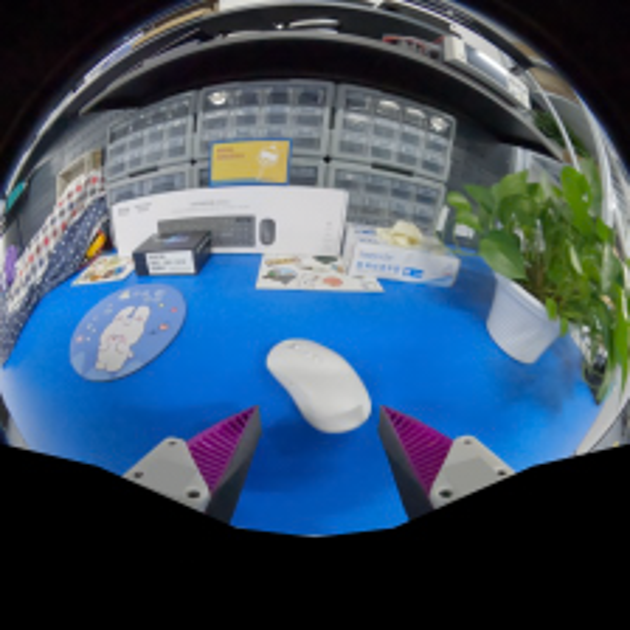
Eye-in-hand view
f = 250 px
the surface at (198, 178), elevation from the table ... 16 centimeters
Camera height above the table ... 20 centimeters
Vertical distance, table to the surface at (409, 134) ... 29 centimeters
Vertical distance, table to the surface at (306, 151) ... 21 centimeters
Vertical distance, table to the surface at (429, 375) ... 0 centimeters
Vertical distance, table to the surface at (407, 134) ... 29 centimeters
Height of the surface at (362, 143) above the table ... 24 centimeters
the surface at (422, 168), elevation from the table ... 22 centimeters
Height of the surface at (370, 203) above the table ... 11 centimeters
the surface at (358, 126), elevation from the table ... 28 centimeters
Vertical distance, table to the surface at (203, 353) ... 0 centimeters
